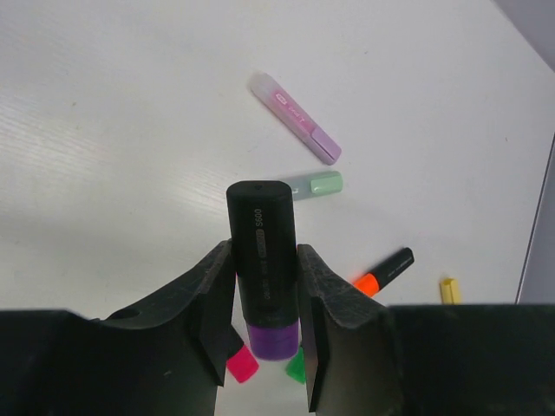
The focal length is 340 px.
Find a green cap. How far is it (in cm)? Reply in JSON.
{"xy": [296, 367], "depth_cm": 35.9}
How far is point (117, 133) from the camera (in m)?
0.27
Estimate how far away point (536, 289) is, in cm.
62.5
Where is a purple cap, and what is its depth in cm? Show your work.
Location: (321, 143)
Opposite edges: (315, 154), (331, 139)
Size in pixels = √((331 - 315)² + (154 - 139)²) = 22 px
True size ≈ 2.2 cm
Distance = focal length · true size / size in pixels = 340 · 2.2 / 22 = 34.0 cm
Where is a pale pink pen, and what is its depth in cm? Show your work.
Location: (263, 86)
Opposite edges: (253, 76), (337, 159)
Size in pixels = √((337 - 253)² + (159 - 76)²) = 118 px
True size ≈ 11.9 cm
Distance = focal length · true size / size in pixels = 340 · 11.9 / 118 = 34.3 cm
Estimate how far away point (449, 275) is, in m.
0.49
